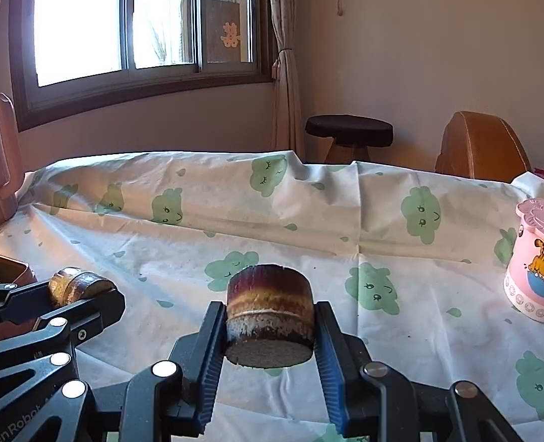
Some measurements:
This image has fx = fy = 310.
More than 200 mm between the camera and the spot at pixel (518,187)? Yes or no? -> yes
Using depth, how far is the spot at pixel (480,412) from the spot at pixel (196,84)? I need it in mm. Reply in plain English. -> Just about 1802 mm.
which is nearer, the spot at pixel (237,439) or the spot at pixel (480,412)
Reply in plain English. -> Closer: the spot at pixel (480,412)
What distance is the spot at pixel (294,316) from the camera at? I need it in mm. Reply in plain English. -> It's about 99 mm away.
